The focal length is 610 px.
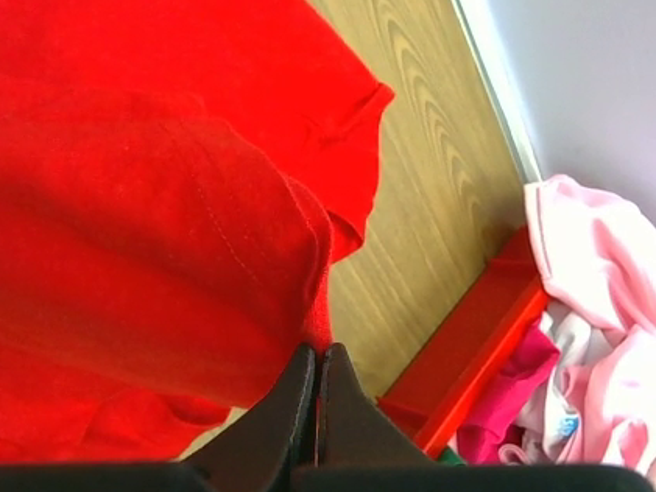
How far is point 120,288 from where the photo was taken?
0.225 meters

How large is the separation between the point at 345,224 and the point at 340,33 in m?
0.120

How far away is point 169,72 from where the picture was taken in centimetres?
31.6

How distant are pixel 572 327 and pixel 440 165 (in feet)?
0.484

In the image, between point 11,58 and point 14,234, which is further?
point 11,58

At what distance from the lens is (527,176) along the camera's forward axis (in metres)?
0.515

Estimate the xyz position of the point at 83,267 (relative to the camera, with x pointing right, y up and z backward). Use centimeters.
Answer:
(-8.8, -0.8, -22.2)

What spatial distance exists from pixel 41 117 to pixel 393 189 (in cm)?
24.3

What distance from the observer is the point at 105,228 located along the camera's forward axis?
0.218 m

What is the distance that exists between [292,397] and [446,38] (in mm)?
391

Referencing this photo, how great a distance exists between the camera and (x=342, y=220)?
37.7cm

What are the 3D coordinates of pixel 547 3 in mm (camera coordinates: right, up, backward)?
(154, 169, -430)

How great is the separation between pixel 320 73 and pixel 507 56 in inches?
7.46

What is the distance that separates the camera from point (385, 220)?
1.377ft

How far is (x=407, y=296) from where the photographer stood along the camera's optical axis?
0.437 meters

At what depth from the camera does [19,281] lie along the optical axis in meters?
0.219

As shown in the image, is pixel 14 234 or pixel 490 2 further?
pixel 490 2

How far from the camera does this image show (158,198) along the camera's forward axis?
0.713ft

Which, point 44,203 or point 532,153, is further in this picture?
point 532,153

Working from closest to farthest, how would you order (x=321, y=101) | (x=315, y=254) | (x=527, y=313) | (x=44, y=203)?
(x=315, y=254) → (x=44, y=203) → (x=321, y=101) → (x=527, y=313)

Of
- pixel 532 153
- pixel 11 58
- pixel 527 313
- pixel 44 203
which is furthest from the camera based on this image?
pixel 532 153

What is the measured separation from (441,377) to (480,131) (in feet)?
0.640

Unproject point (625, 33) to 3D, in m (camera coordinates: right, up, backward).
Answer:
(0.198, 0.141, -0.406)
